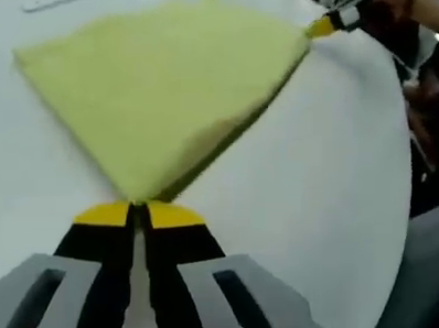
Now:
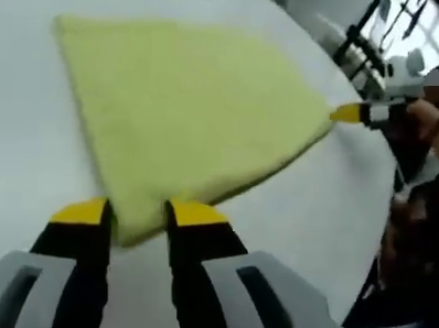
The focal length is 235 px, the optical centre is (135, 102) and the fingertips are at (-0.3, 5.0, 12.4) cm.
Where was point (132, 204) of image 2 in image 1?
[136, 180]
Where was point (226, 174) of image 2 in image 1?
[220, 118]
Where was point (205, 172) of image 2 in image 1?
[197, 127]
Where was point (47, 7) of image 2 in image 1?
[2, 48]
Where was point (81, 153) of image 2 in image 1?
[75, 158]
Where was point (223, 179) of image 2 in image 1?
[220, 122]
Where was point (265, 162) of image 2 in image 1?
[256, 95]
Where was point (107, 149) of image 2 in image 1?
[96, 143]
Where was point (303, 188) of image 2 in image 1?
[305, 107]
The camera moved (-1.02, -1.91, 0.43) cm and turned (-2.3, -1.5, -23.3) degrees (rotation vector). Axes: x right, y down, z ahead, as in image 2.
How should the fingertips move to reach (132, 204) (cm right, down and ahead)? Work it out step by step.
In image 1: (136, 180)
Lens distortion: too large to triangulate
Depth ≈ 12.1 cm
Right of the camera ≈ -0.2 cm
Down from the camera ≈ 5.7 cm
From the fingertips = (right, down, depth) - fingertips = (-0.2, 5.7, 12.1) - (-0.3, 5.0, 12.4) = (0.1, 0.7, -0.3) cm
Would closing now pinch that exact spot? yes
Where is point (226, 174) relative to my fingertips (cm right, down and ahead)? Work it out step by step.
In image 1: (220, 118)
Lens distortion: too large to triangulate
Depth ≈ 15.1 cm
Right of the camera ≈ 6.4 cm
Down from the camera ≈ 5.1 cm
From the fingertips = (right, down, depth) - fingertips = (6.4, 5.1, 15.1) - (-0.3, 5.0, 12.4) = (6.7, 0.1, 2.7) cm
Would closing now pinch that exact spot? no
